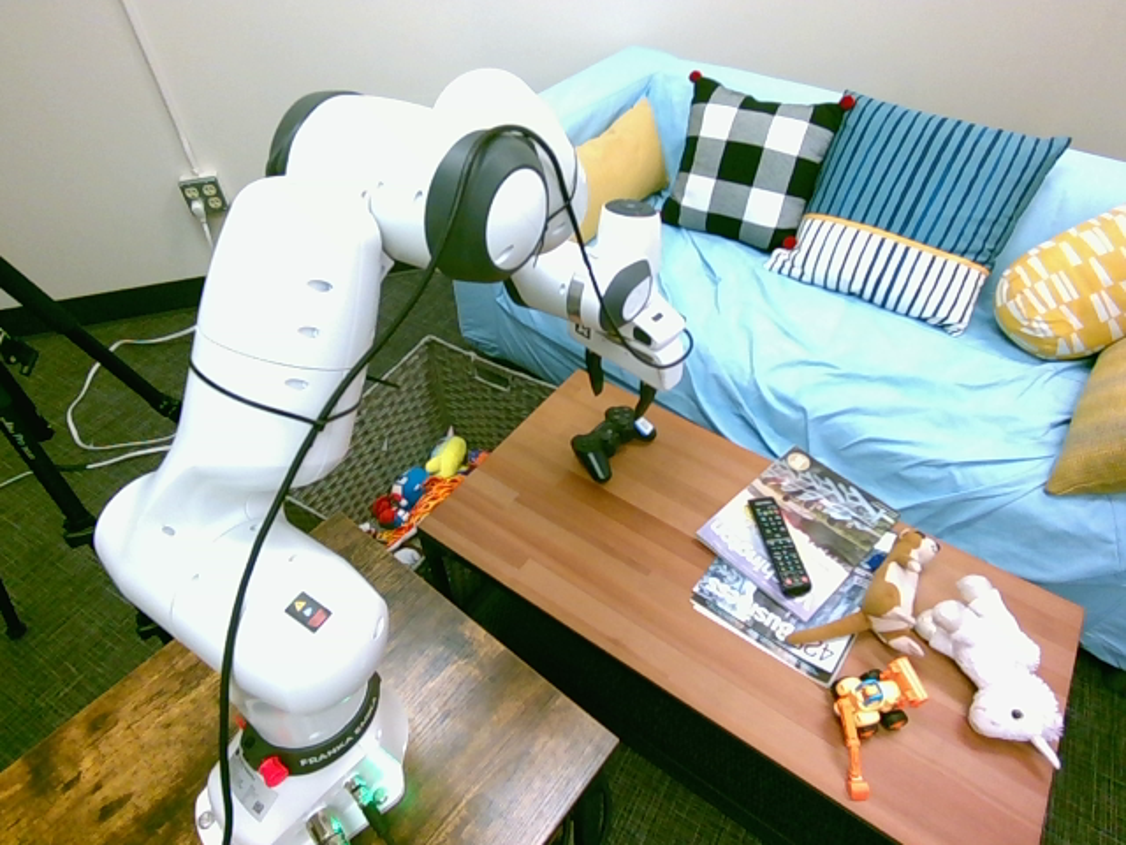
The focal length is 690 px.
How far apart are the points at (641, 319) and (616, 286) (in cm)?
12.7
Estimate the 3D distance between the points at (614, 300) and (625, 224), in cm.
10.0
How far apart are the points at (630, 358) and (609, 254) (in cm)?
20.6
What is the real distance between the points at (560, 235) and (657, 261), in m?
0.293
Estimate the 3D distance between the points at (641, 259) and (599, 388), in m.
0.306
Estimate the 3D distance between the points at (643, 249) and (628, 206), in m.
0.055
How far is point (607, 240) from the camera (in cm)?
84.3
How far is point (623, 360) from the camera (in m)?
1.018
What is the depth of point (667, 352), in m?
0.948
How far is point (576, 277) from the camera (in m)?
0.832
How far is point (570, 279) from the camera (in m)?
0.835
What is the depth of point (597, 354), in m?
1.070
